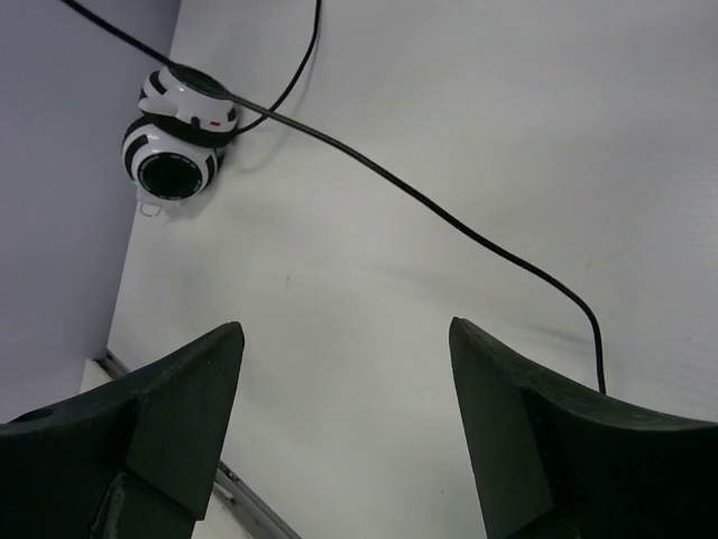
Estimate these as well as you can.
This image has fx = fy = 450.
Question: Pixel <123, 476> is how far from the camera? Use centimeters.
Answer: 7.4 centimeters.

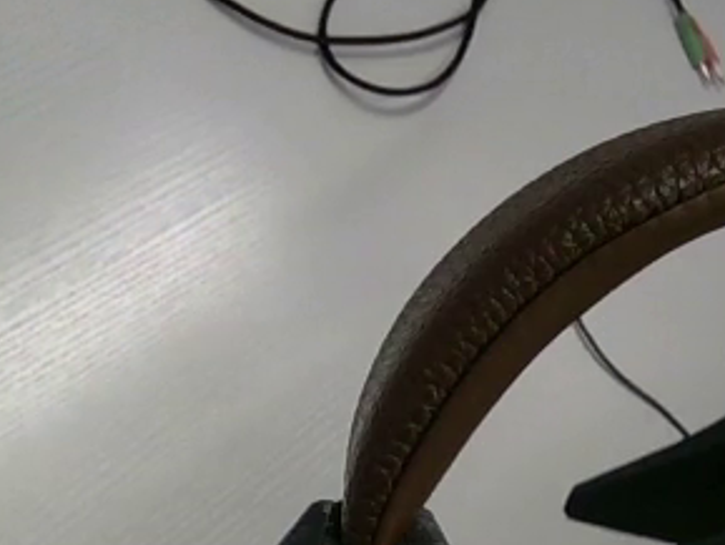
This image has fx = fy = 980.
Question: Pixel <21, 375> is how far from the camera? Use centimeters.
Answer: 40.7 centimeters.

